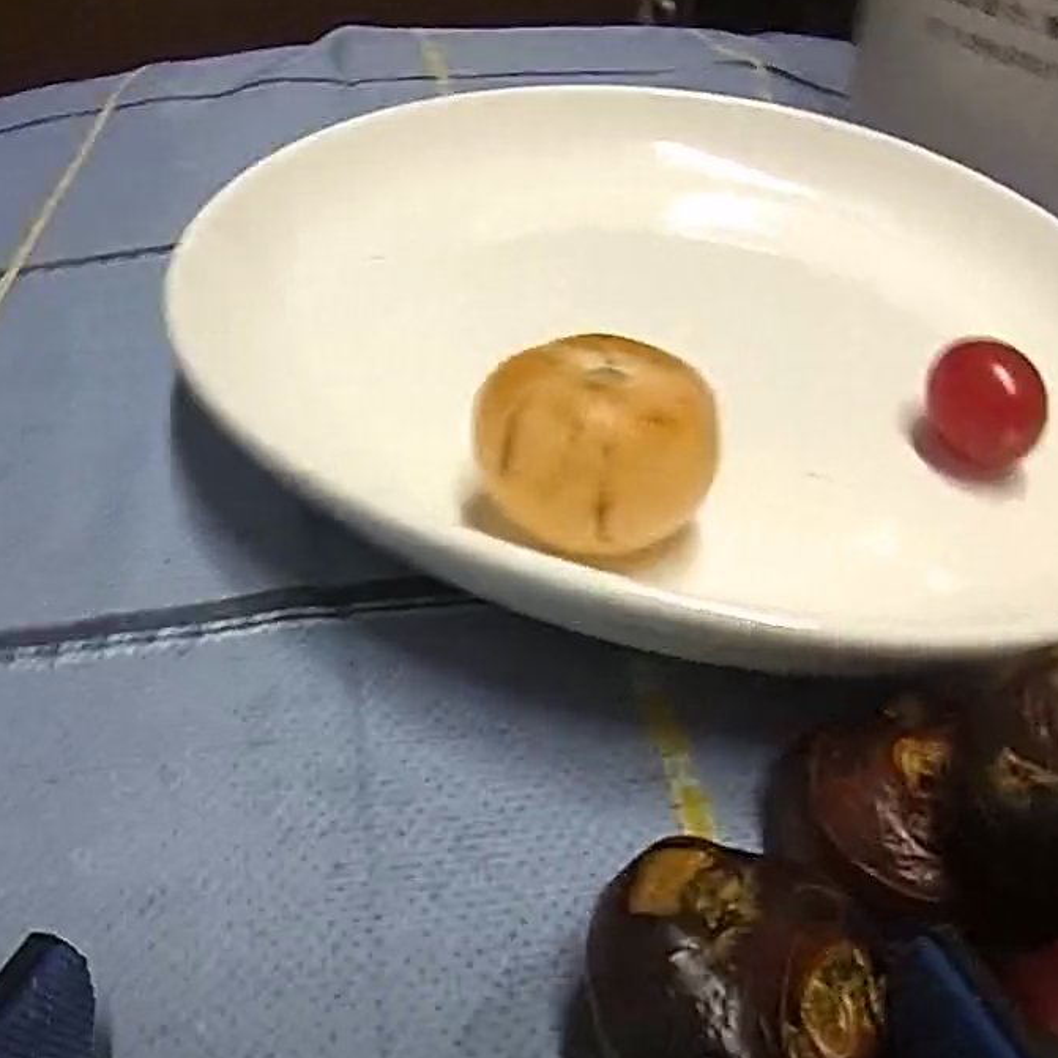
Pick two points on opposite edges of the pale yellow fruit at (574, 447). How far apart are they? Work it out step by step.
Real size ≈ 4.0 cm
Edges: (475, 447), (718, 447)
Size in pixels = 718 − 475 = 243 px
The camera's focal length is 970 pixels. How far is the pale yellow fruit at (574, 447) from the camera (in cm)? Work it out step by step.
Depth = focal length × real size / size in pixels = 970 × 4.0 / 243 = 16.0 cm
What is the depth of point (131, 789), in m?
0.149
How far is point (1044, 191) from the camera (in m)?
0.297
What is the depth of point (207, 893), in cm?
13.7
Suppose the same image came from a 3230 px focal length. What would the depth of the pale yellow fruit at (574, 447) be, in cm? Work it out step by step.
Depth = focal length × real size / size in pixels = 3230 × 4.0 / 243 = 53.2 cm
